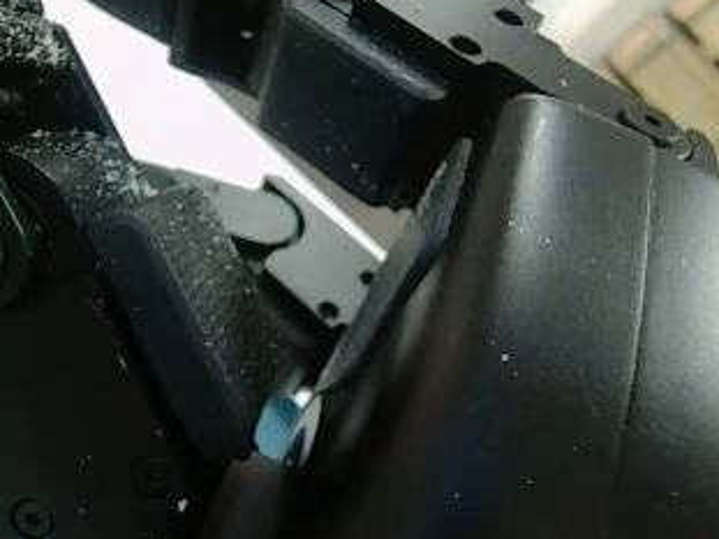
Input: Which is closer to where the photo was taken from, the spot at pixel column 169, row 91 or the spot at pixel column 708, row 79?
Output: The spot at pixel column 169, row 91
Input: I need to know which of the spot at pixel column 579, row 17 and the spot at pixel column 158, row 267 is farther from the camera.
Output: The spot at pixel column 579, row 17
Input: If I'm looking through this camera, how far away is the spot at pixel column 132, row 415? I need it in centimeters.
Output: 6.9 centimeters
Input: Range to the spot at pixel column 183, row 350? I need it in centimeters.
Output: 7.0 centimeters
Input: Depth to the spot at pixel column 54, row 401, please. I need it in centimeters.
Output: 6.9 centimeters
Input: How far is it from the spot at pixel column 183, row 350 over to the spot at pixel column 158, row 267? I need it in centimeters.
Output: 0.9 centimeters
